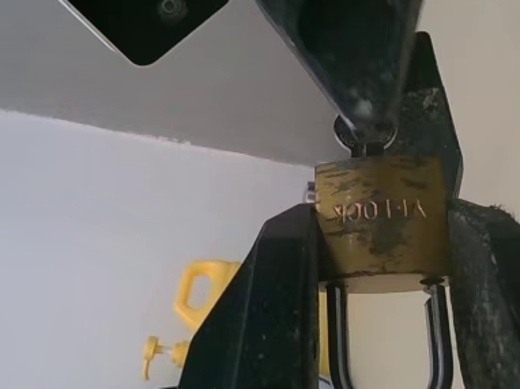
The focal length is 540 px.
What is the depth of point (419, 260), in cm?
9.2
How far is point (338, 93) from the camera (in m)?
0.097
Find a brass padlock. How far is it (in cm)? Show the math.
Pixel: (383, 218)
Endpoints: (382, 157), (382, 274)
Apparent size = 274 - 157 = 117 px
Physical size ≈ 2.1 cm
Depth = focal length * physical size / apparent size = 540 * 2.1 / 117 = 9.7 cm
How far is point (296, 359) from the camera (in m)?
0.062
